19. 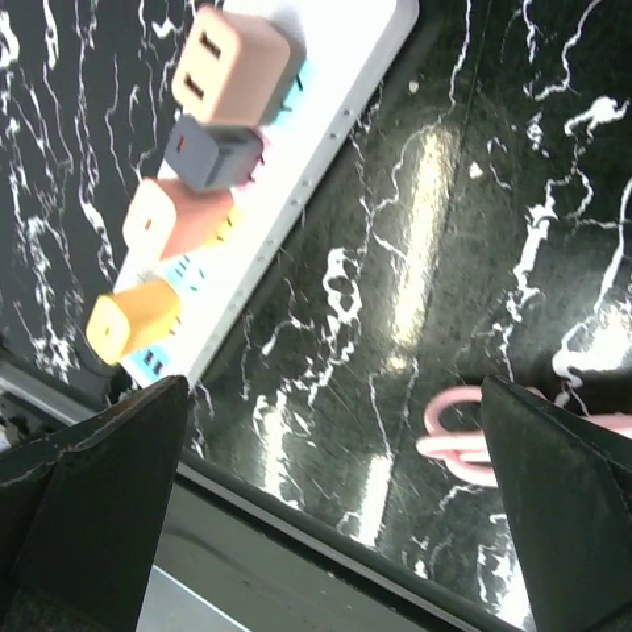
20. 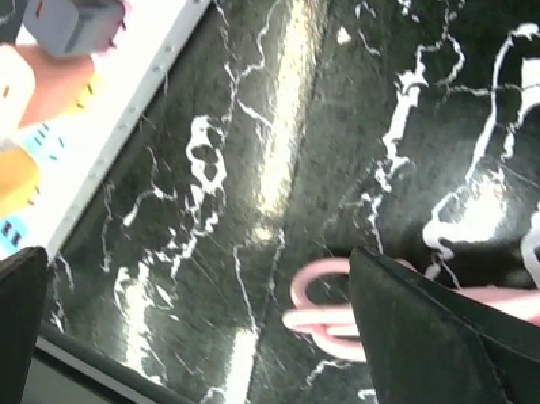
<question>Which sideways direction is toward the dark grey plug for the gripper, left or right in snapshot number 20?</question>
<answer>left</answer>
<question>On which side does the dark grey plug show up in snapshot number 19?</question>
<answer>left</answer>
